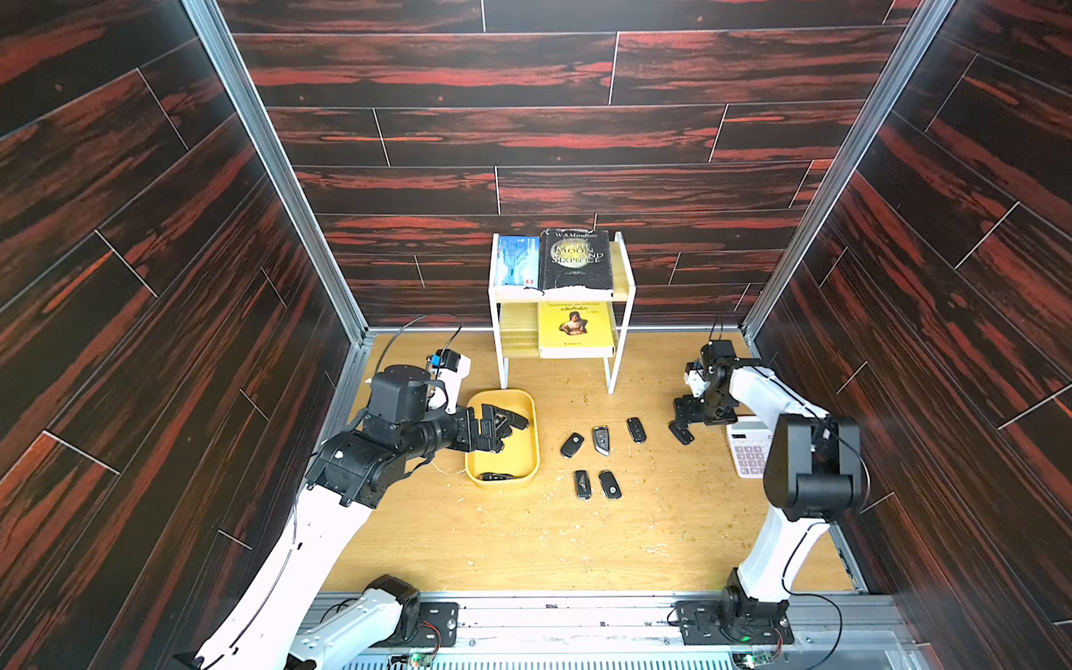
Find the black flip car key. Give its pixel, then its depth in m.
(571, 445), 0.981 m
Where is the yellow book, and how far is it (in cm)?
(568, 328), 96.7 cm
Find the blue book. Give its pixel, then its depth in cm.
(521, 270), 86.4 cm
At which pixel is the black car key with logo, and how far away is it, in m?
(609, 484), 0.914 m
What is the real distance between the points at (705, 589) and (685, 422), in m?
0.329
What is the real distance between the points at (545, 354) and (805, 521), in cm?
57.8
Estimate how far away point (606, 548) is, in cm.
84.5
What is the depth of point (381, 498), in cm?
47.9
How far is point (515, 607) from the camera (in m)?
0.785
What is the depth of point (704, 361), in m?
0.840
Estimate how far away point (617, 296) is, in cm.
83.3
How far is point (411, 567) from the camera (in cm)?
82.1
